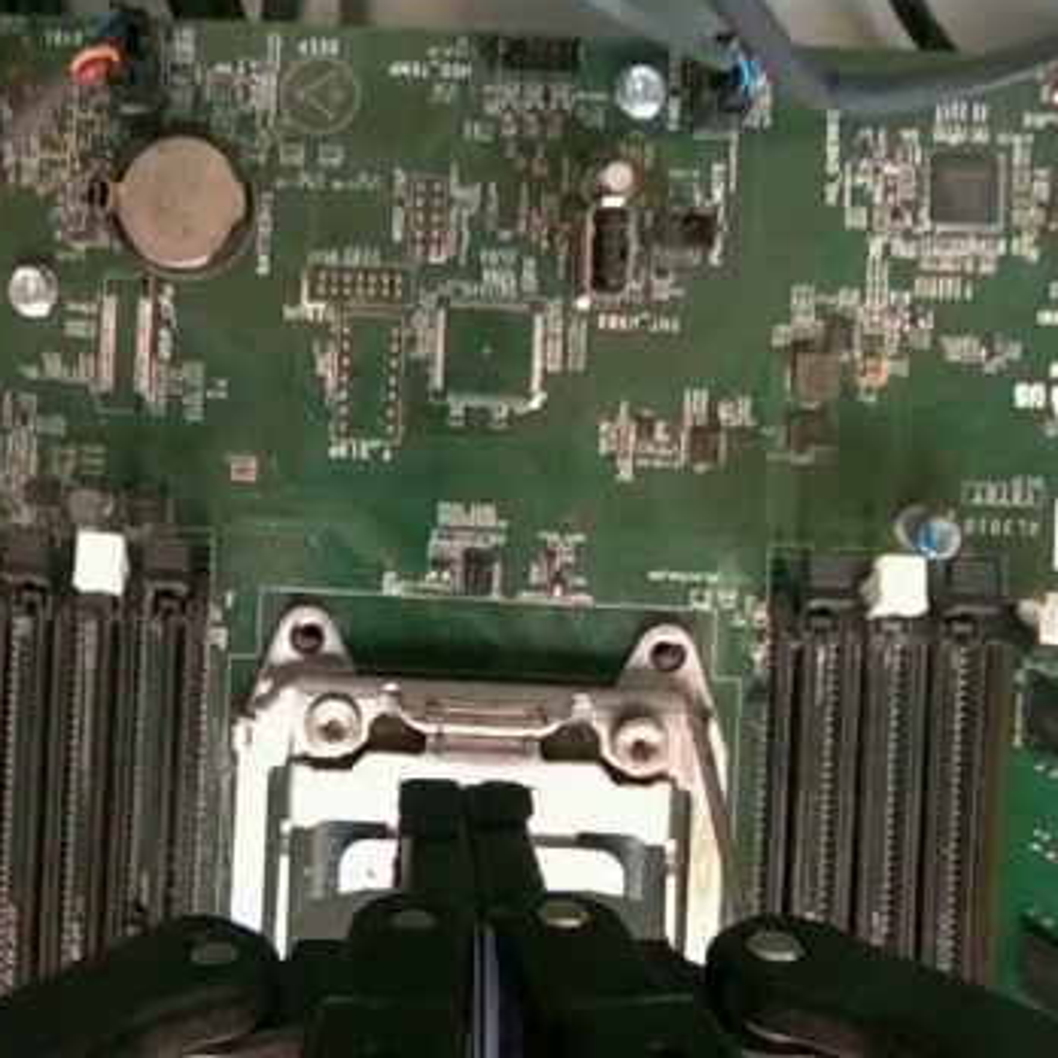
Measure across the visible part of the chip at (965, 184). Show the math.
Real size ≈ 1.2 cm
Endpoints: (965, 150), (965, 226)
Size in pixels = 226 - 150 = 76 px
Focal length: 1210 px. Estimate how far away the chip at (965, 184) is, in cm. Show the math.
Depth = focal length × real size / size in pixels = 1210 × 1.2 / 76 = 19.1 cm
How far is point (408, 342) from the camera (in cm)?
19.0
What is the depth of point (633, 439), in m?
0.189
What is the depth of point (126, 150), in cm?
19.1
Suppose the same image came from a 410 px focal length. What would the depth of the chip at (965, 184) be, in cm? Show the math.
Depth = focal length × real size / size in pixels = 410 × 1.2 / 76 = 6.5 cm
